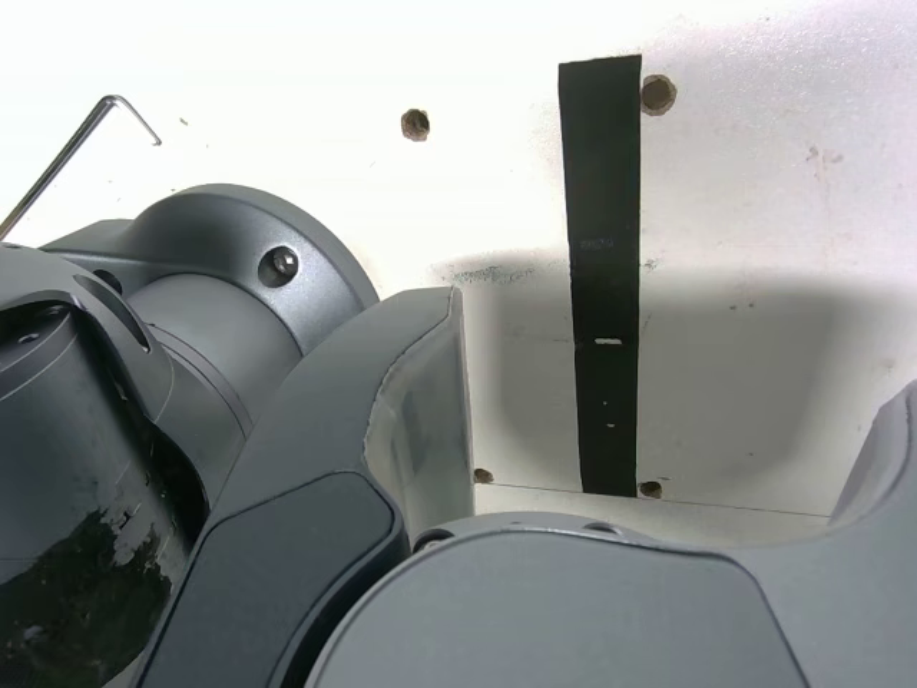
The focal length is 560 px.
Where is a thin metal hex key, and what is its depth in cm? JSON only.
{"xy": [70, 144], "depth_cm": 19.1}
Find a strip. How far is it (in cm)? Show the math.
Location: (601, 273)
Edge pixels: (570, 275), (638, 275)
Size in pixels = 638 − 570 = 68 px
Real size ≈ 1.9 cm
Distance from the camera = focal length × real size / size in pixels = 560 × 1.9 / 68 = 15.6 cm
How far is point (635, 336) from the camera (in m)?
0.174
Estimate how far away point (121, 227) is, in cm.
19.6
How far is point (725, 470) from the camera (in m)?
0.192
